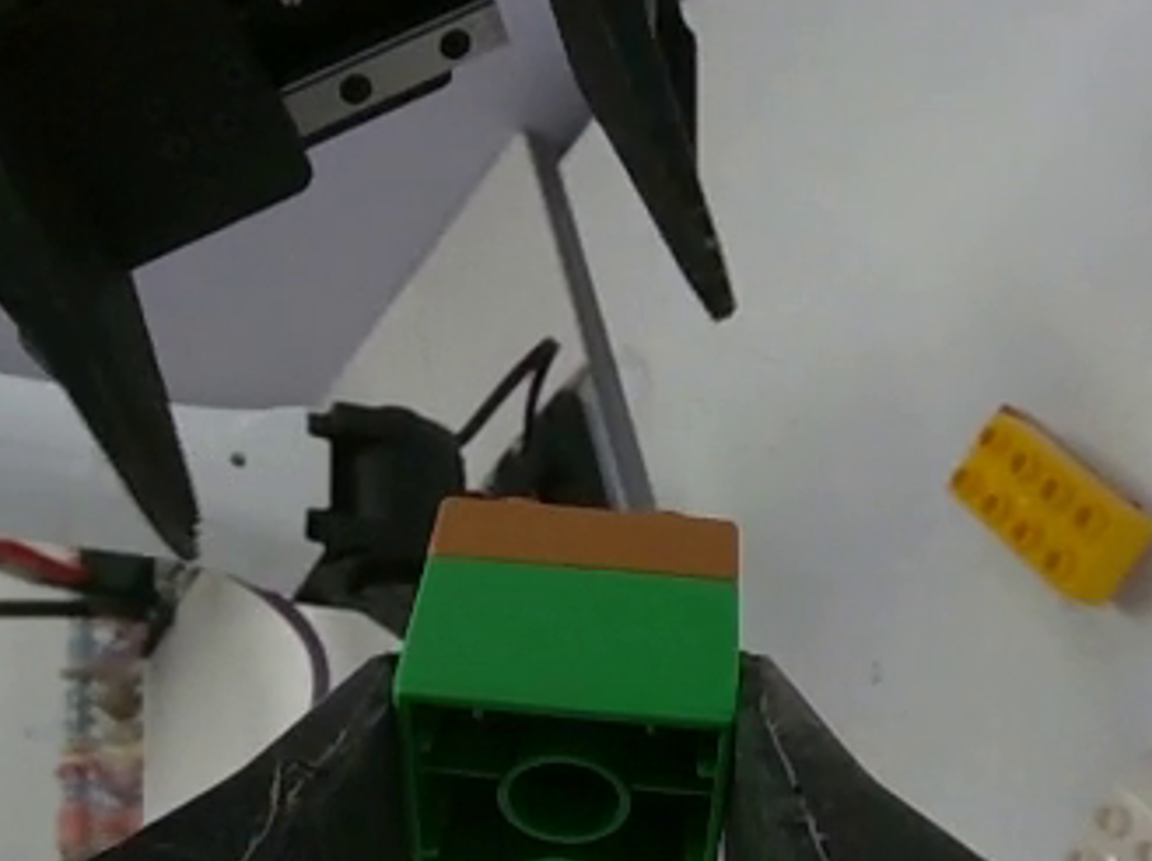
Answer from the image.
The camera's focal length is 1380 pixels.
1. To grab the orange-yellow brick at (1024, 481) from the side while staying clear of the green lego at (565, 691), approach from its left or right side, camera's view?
Right
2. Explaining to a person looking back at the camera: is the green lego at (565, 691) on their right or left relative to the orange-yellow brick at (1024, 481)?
Right
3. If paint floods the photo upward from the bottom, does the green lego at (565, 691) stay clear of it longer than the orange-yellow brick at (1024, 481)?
No
